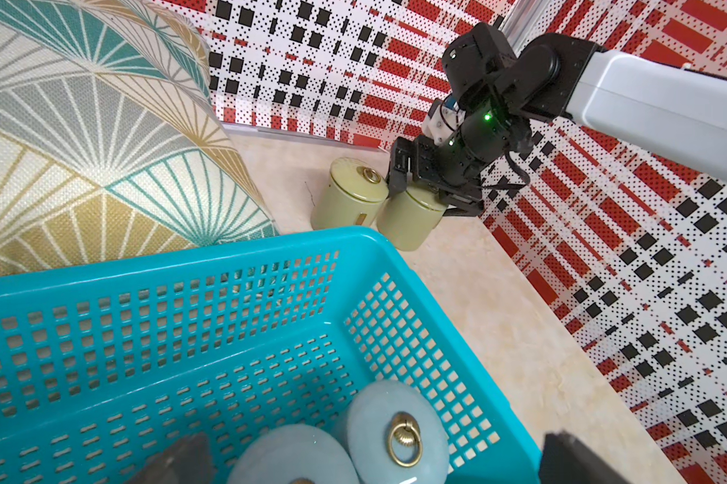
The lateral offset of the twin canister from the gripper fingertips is 1.6 cm to the right.
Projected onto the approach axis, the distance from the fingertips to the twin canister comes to 9.5 cm.
